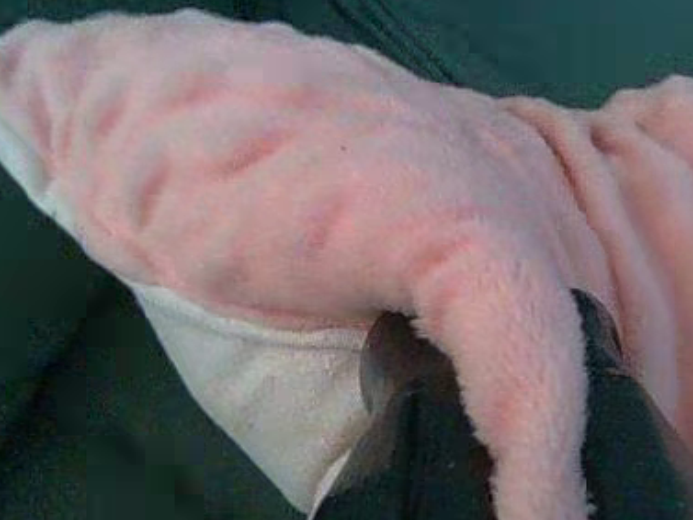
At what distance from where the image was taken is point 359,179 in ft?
0.30

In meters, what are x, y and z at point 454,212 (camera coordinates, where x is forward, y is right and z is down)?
(0.078, 0.011, -0.005)

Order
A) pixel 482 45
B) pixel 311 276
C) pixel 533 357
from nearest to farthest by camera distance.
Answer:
1. pixel 533 357
2. pixel 311 276
3. pixel 482 45

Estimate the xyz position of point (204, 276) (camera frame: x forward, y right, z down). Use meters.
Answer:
(0.117, -0.021, 0.003)

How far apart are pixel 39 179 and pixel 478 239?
0.10 m

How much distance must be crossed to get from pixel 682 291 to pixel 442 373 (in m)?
0.06

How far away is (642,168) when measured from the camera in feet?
0.43

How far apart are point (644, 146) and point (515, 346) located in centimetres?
8.8

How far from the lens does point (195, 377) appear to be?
0.450ft

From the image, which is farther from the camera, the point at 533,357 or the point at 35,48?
the point at 35,48

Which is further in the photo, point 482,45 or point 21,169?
point 482,45

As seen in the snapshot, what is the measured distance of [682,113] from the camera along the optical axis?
14.8 centimetres

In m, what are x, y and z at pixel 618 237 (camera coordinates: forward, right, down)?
(0.115, 0.043, -0.004)

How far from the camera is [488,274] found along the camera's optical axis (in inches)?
2.74

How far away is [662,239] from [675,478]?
2.72 inches

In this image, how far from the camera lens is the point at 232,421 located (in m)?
0.14

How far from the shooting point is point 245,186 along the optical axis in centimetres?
10.8

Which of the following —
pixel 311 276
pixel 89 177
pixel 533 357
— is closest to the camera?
pixel 533 357

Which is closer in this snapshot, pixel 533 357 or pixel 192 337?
pixel 533 357

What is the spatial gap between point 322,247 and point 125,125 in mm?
55

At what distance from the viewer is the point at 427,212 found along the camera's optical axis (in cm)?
8.0

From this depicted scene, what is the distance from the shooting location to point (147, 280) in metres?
0.13
